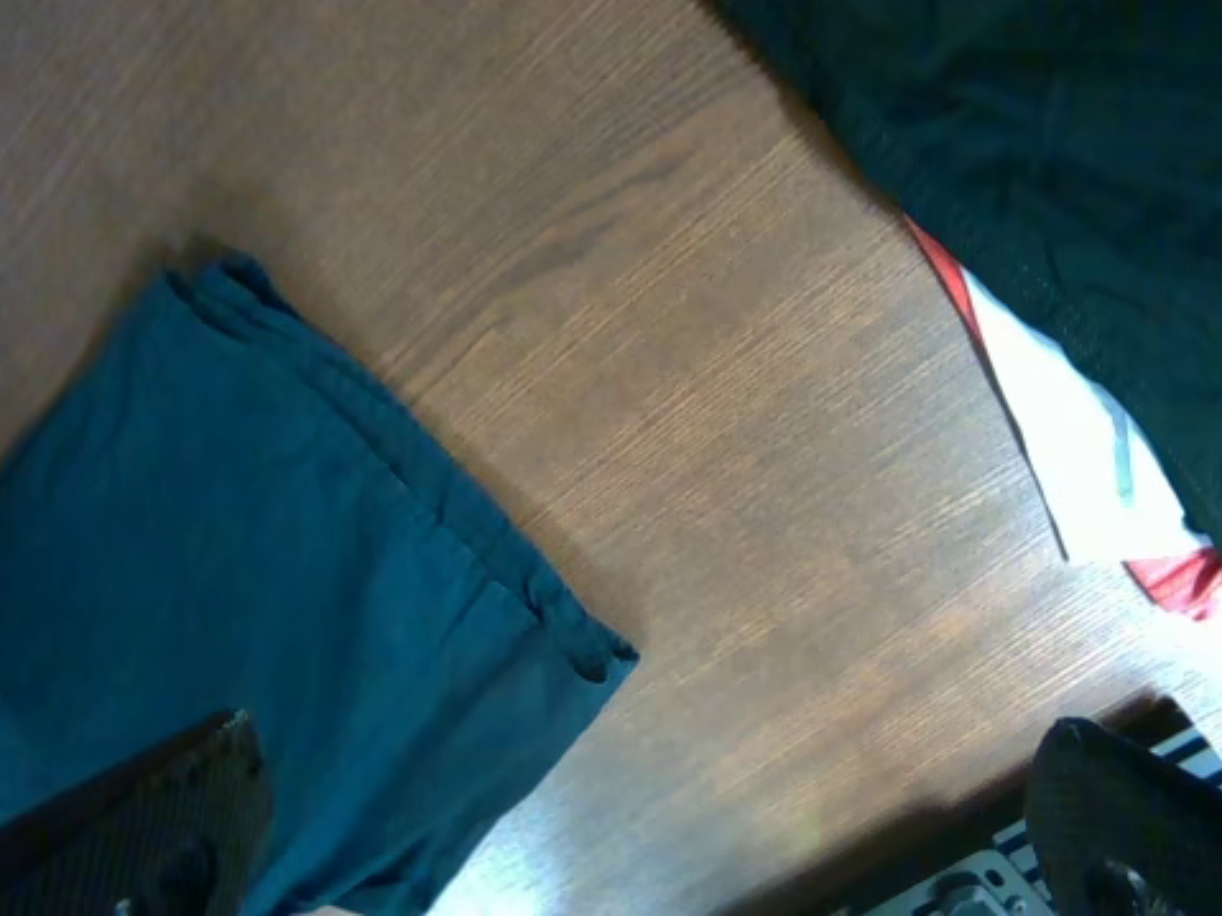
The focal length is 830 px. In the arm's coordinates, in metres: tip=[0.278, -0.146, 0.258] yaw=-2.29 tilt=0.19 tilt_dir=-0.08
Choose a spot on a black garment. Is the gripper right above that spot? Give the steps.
Black garment: at (1179, 164)
Going straight down, the gripper lands at: (725, 363)
Offset right in the image ~ 0.159 m
Offset up in the image ~ 0.079 m
Image right, in the arm's axes = (cos(yaw), sin(yaw)) = (cos(-2.29), sin(-2.29)) = (-0.659, -0.752)
Image up, in the arm's axes = (-sin(yaw), cos(yaw)) = (0.752, -0.659)
Move = offset right * image right + offset up * image up = 0.159 * (-0.659, -0.752) + 0.079 * (0.752, -0.659) = (-0.045, -0.172) m
New position = tip + move = (0.278, -0.146) + (-0.045, -0.172) = (0.233, -0.318) m
Distance to move = sqrt((-0.045)**2 + (-0.172)**2) = 0.178 m
Lined up (within 0.02 m)? 0.178 >= 0.02, so no
